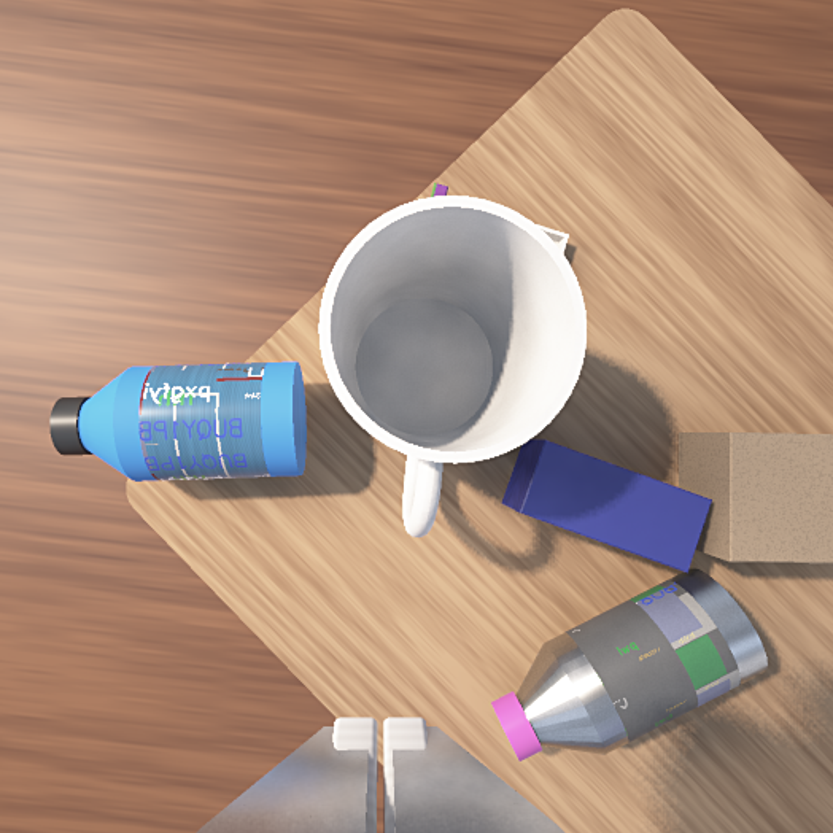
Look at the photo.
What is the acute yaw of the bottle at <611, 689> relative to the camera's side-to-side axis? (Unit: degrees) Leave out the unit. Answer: 26
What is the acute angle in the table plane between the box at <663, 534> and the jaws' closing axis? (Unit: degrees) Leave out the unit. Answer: 20
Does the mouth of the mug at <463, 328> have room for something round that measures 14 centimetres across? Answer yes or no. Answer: no
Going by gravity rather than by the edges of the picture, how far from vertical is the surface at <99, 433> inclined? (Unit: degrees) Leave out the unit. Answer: 53
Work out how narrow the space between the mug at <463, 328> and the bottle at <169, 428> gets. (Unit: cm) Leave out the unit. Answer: 2
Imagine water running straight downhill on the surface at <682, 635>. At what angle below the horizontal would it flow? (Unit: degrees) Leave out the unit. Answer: 32
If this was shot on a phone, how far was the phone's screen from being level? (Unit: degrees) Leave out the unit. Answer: 5
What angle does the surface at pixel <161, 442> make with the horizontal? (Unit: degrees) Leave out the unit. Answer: 20
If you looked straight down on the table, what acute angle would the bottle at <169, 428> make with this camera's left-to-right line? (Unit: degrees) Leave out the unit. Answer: 2
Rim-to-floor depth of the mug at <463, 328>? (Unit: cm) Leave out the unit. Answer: 12
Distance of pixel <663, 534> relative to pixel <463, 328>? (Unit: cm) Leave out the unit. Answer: 15
